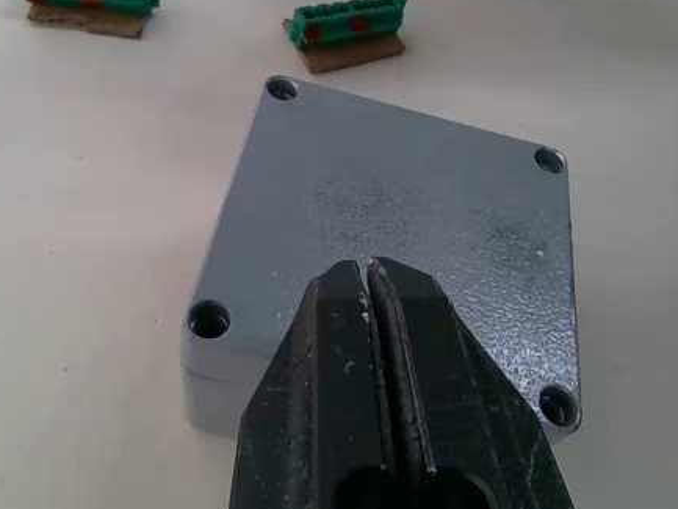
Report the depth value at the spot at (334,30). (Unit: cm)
21.3 cm.
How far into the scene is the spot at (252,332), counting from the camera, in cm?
10.9 cm.
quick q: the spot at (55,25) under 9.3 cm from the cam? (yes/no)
No.
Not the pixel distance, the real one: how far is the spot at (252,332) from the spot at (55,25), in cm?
15.6 cm.
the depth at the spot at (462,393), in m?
0.064 m.
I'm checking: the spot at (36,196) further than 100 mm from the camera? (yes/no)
Yes.
